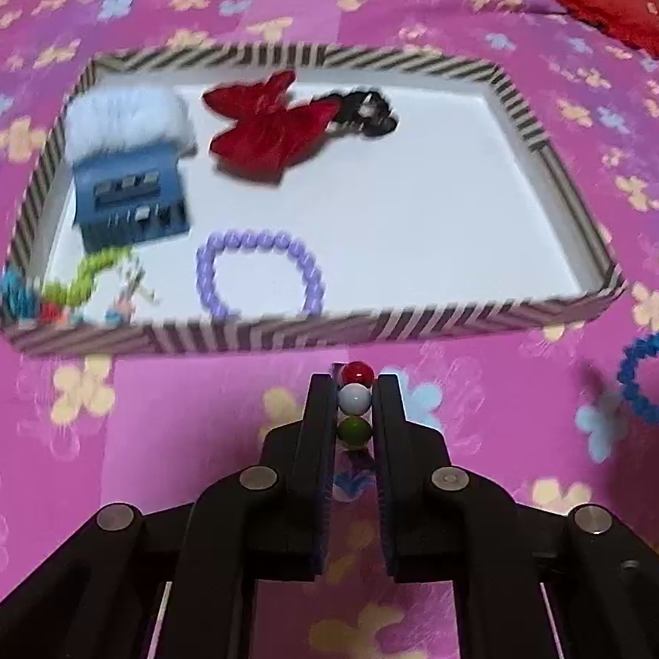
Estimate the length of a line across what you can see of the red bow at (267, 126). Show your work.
Actual span: about 8.1 cm
Opposite edges: (212, 139), (338, 110)
Span in pixels = sqrt((338 - 212)^2 + (139 - 110)^2) = 129 px
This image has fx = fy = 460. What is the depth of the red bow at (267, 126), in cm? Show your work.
Depth = focal length * actual span / span in pixels = 460 * 8.1 / 129 = 28.9 cm
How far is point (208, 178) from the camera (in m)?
0.277
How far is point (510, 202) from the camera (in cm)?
30.9
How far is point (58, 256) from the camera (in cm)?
22.7
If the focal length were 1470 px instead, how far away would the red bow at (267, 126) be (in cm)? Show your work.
Depth = focal length * actual span / span in pixels = 1470 * 8.1 / 129 = 92.3 cm
